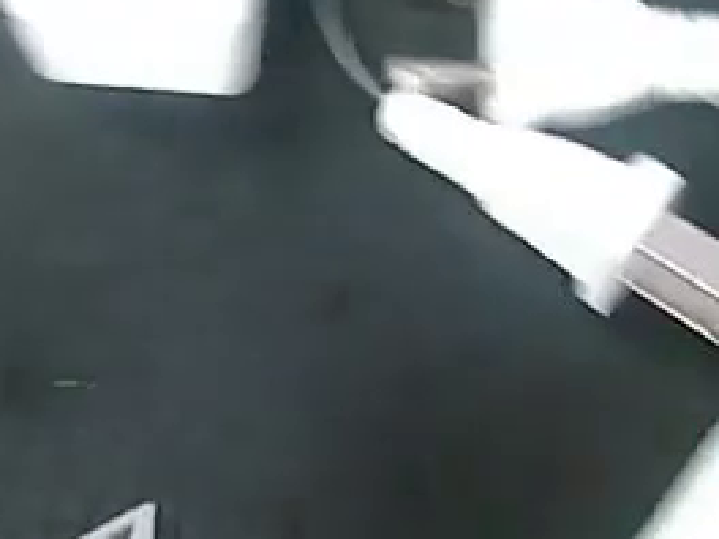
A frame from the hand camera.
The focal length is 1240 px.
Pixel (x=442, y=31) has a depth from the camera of 0.184 meters.
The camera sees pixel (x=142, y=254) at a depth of 0.177 meters.
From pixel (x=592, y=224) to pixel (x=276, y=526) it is 0.059 meters.
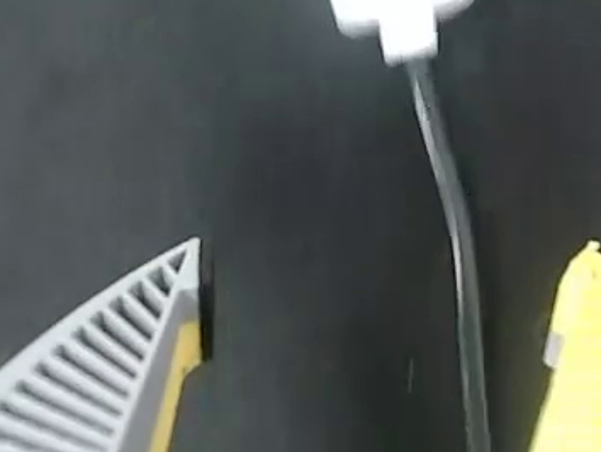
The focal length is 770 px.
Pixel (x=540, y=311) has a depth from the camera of 0.173 meters.
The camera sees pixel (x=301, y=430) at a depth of 0.168 meters.
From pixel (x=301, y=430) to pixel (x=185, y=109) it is 0.072 meters.
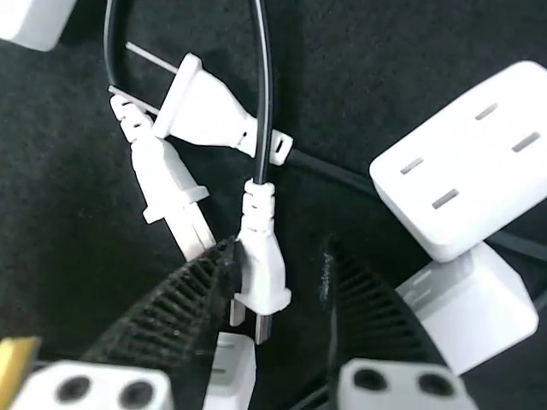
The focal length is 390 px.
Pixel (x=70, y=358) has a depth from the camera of 0.155 meters.
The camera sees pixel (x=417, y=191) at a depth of 0.097 meters.
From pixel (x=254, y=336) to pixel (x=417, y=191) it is 0.083 meters.
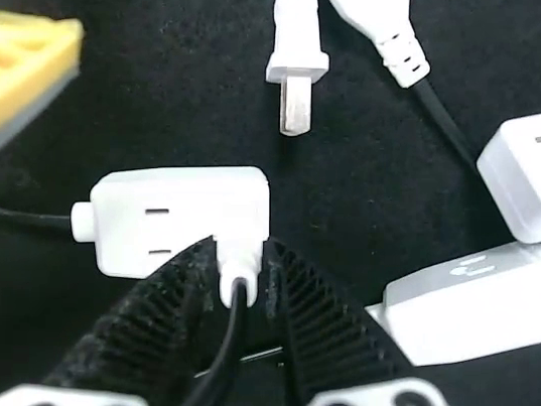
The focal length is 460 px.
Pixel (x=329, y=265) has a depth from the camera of 0.148 meters.
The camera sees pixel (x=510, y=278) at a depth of 0.119 meters.
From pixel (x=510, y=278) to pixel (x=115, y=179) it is 0.107 meters.
